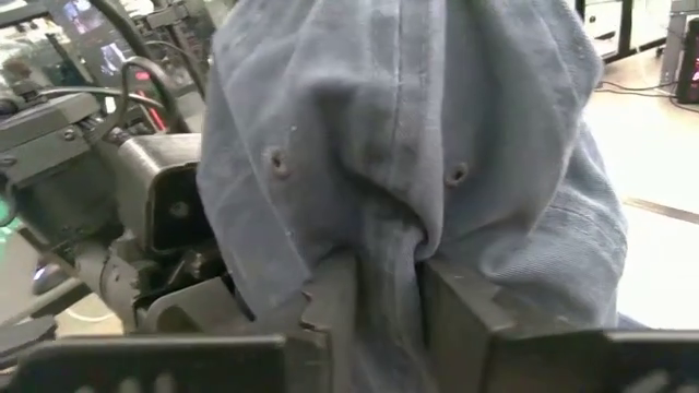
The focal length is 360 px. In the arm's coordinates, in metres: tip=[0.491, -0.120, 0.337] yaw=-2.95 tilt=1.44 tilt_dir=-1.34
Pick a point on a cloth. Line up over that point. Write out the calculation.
Cloth: at (399, 147)
Spot straight below the gripper: (390, 256)
Gap right in the picture ≈ 0.012 m
Gap up in the picture ≈ -0.010 m, after correcting for the viewing angle (in raw pixels, the point is above the landing spot)
Picture right, in the arm's axes = (cos(yaw), sin(yaw)) = (cos(-2.95), sin(-2.95)) = (-0.982, -0.190)
Picture up, in the arm's axes = (-sin(yaw), cos(yaw)) = (0.190, -0.982)
Move = gap right · picture right + gap up · picture up = 0.012 · (-0.982, -0.190) + (-0.010) · (0.190, -0.982) = (-0.014, 0.008) m
Goal = tip + move = (0.491, -0.120) + (-0.014, 0.008) = (0.477, -0.112) m
Distance to move = √((-0.014)² + 0.008²) = 0.016 m
Lined up before moving (within 0.02 m)? 0.016 < 0.02, so yes
